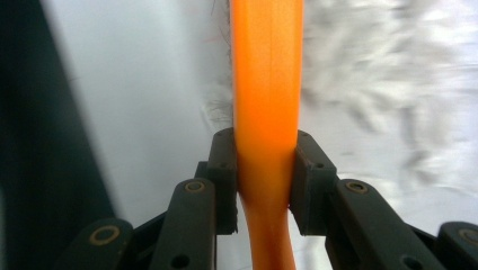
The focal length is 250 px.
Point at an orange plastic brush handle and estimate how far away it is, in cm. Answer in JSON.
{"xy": [266, 19], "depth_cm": 7.5}
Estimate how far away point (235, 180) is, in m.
0.077
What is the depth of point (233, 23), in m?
0.079
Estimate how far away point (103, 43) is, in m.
0.159
